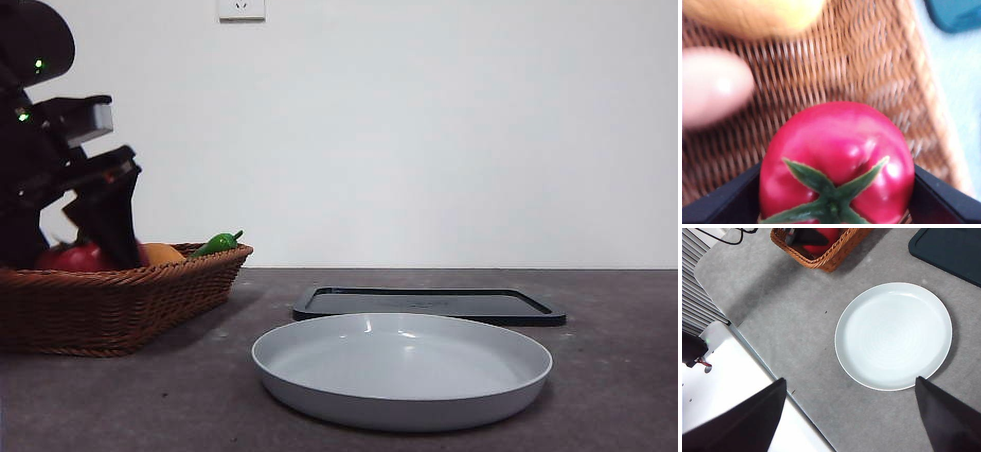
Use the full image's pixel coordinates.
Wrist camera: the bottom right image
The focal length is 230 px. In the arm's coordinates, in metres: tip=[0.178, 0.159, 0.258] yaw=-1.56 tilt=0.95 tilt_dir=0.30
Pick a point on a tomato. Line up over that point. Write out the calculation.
Tomato: pixel (821, 229)
Where the gripper would land: (915, 432)
Offset right in the image ~ -0.117 m
Offset up in the image ~ 0.353 m
Image right, in the arm's axes = (cos(yaw), sin(yaw)) = (cos(-1.56), sin(-1.56)) = (0.011, -1.000)
Image up, in the arm's axes = (-sin(yaw), cos(yaw)) = (1.000, 0.011)
Move = offset right * image right + offset up * image up = -0.117 * (0.011, -1.000) + 0.353 * (1.000, 0.011) = (0.352, 0.121) m
Target = tip + move = (0.178, 0.159) + (0.352, 0.121) = (0.530, 0.280) m
Length of the move = sqrt(0.352**2 + 0.121**2) = 0.372 m
Lined up before moving (within 0.02 m)? 0.372 >= 0.02, so no
